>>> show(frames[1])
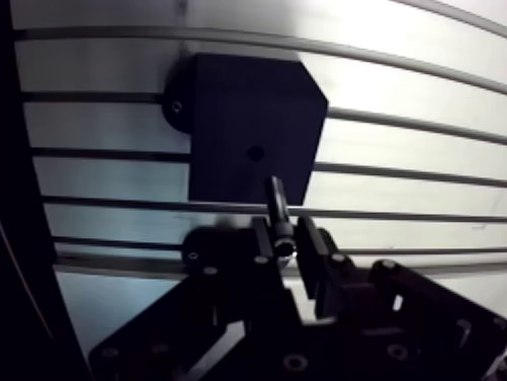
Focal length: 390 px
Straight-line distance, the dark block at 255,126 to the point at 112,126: 12.5 cm.
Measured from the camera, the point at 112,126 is 27.7 cm away.
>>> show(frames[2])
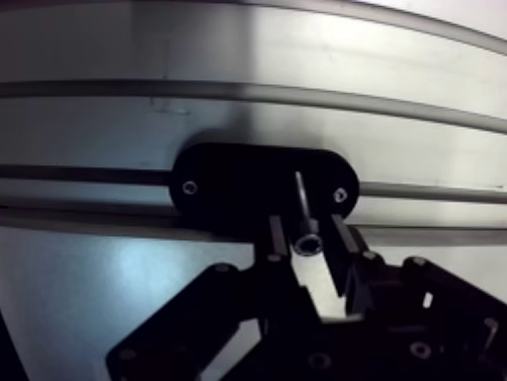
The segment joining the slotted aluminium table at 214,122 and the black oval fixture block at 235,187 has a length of 3.6 cm.
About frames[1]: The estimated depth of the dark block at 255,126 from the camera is 21.3 cm.
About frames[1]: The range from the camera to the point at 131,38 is 23.8 cm.
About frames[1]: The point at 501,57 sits 27.0 cm from the camera.
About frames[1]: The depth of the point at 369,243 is 38.5 cm.
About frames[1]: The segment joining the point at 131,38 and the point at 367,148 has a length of 20.3 cm.
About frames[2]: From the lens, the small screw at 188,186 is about 20.3 cm away.
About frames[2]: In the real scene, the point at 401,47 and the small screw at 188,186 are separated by 13.7 cm, point to point.
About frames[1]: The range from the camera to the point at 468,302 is 11.2 cm.
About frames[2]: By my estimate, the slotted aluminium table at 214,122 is 19.9 cm from the camera.
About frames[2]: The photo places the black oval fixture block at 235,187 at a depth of 20.4 cm.
